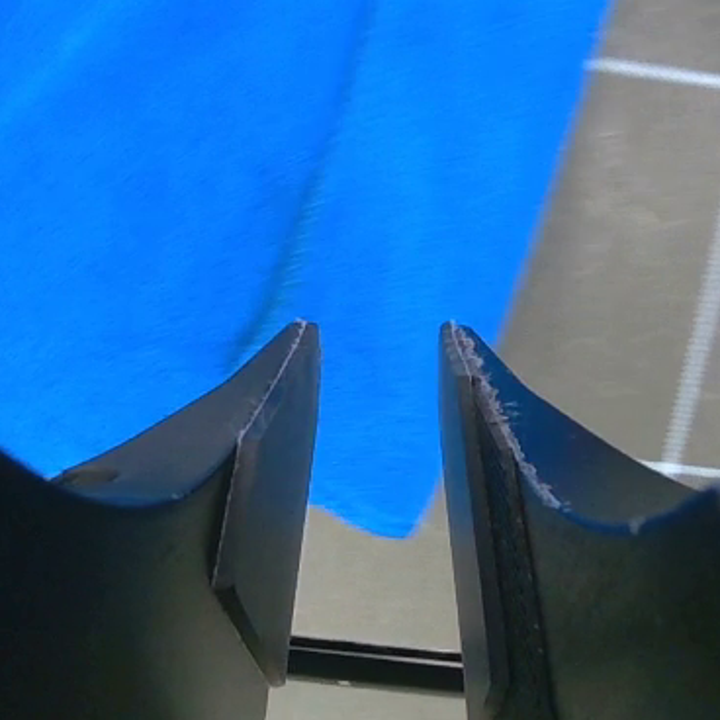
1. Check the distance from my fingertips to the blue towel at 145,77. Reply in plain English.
Roughly 0.10 meters.
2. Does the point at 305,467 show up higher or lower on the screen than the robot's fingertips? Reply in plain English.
The point at 305,467 is lower in the image.
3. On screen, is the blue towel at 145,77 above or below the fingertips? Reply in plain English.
The blue towel at 145,77 appears above the fingertips in the image.
